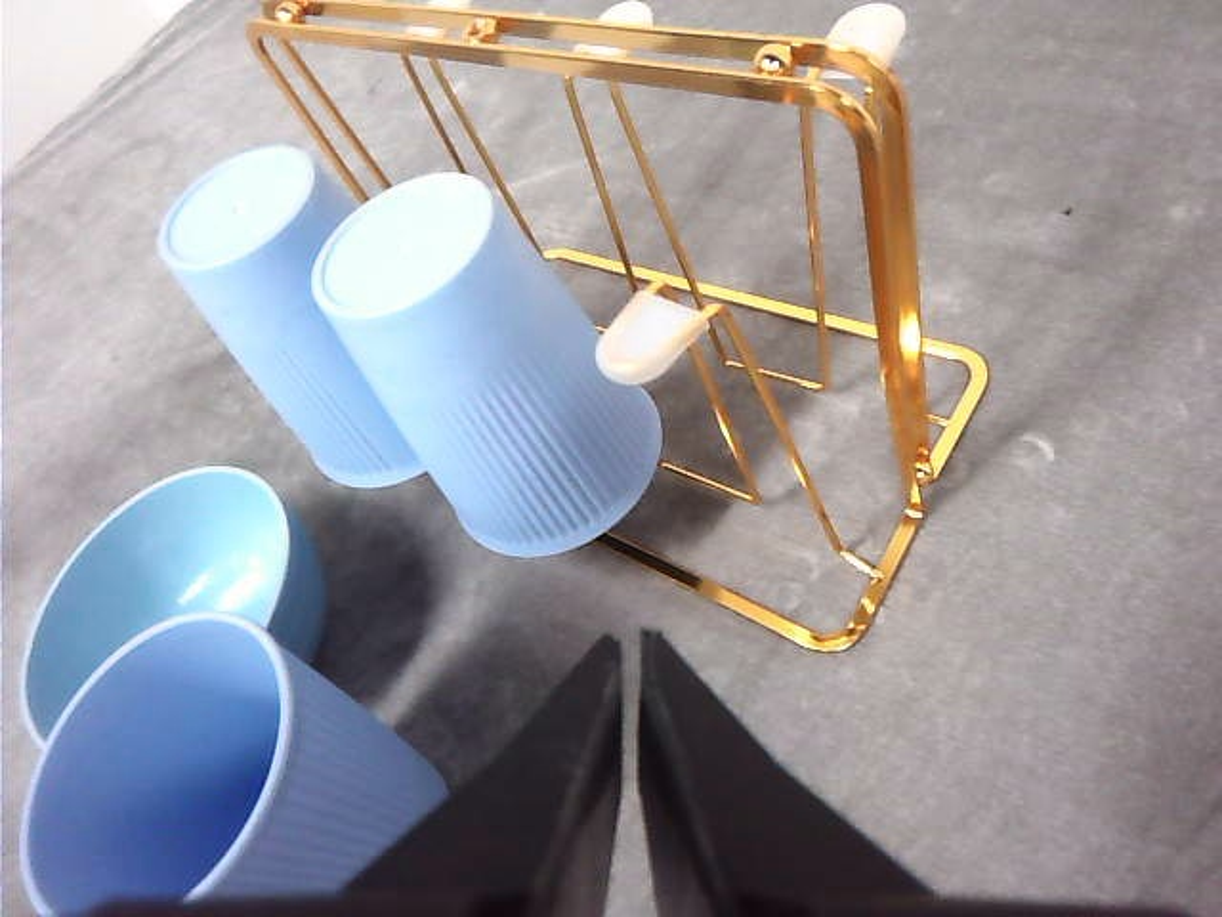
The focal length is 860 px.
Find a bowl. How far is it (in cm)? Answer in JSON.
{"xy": [172, 562], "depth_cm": 37.4}
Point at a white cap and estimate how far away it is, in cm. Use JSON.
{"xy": [653, 337], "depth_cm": 19.3}
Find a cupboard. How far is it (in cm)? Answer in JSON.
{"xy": [900, 383], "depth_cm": 24.1}
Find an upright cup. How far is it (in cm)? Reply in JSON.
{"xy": [193, 786], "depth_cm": 27.7}
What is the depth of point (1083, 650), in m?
0.26
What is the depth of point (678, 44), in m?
0.20
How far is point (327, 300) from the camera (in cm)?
23.3
